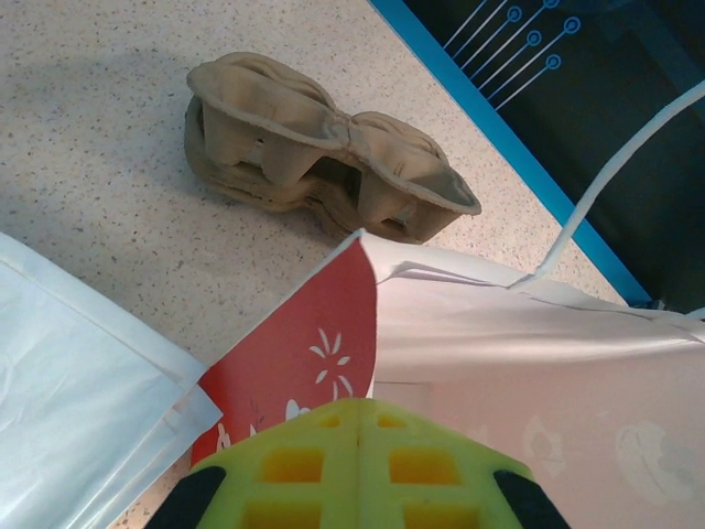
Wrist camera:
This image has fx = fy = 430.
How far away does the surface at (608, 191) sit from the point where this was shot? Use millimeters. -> 566 millimeters
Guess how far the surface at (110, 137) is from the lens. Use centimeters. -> 34 centimeters
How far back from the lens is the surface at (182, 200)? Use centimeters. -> 36 centimeters
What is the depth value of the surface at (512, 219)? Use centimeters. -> 53 centimeters
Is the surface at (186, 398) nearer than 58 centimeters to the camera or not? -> Yes
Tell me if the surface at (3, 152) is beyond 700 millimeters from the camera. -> No
